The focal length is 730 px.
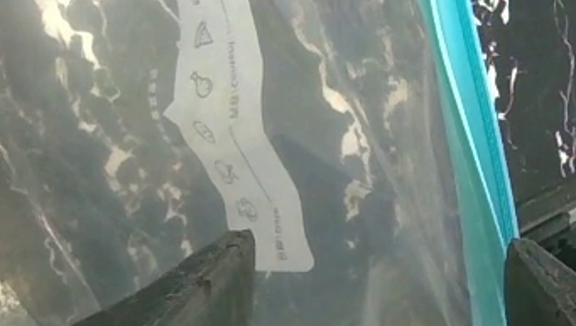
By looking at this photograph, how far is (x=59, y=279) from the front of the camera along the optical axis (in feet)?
1.16

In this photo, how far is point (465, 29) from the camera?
141 mm

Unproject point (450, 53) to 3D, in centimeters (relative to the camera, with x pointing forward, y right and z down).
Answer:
(14.1, 3.2, -2.2)

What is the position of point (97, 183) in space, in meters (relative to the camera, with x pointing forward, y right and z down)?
(0.360, -0.088, 0.010)

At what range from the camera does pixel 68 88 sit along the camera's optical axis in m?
0.35

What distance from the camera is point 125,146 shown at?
36.7 centimetres

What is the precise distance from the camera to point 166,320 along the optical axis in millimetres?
100

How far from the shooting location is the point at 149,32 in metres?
0.37

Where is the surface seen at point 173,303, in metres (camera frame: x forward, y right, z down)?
(0.107, -0.016, 0.020)

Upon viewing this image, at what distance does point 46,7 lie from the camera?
34.7 centimetres

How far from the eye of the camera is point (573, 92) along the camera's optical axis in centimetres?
55.5

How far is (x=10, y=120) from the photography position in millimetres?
340

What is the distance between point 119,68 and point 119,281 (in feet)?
0.34

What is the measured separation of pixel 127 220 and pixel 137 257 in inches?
0.76
